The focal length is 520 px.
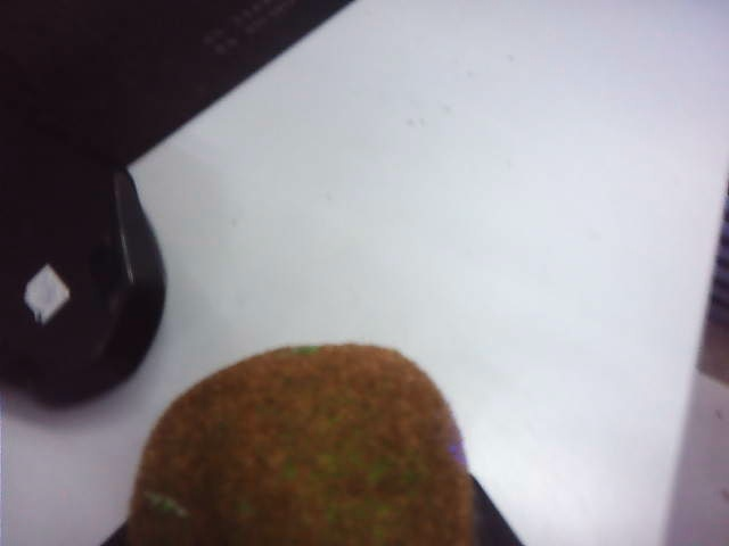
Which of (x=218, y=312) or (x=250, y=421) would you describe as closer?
(x=250, y=421)

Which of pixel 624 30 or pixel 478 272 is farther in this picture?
pixel 624 30

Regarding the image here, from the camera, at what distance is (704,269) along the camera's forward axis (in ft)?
0.635

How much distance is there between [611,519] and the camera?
153 millimetres

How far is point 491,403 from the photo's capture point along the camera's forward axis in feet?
0.537

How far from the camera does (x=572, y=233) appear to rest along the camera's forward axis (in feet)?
0.636

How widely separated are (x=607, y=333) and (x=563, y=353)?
1.9cm

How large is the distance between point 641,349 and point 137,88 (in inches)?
8.17

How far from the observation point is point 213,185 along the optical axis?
0.613ft

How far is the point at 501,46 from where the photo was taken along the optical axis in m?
0.232

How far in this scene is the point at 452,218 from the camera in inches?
7.52

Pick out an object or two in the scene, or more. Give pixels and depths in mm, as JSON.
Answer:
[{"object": "mouse", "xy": [82, 304], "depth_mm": 126}, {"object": "kiwi", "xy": [302, 448], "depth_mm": 71}]

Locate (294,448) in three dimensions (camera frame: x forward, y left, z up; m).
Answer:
(0.071, 0.011, -0.024)

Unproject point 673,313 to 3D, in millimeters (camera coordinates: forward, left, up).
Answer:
(184, -106, -14)

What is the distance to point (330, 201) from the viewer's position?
0.189 meters

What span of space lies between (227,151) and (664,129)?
18.1cm

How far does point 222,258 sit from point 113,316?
5.2cm

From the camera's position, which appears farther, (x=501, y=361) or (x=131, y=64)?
(x=131, y=64)
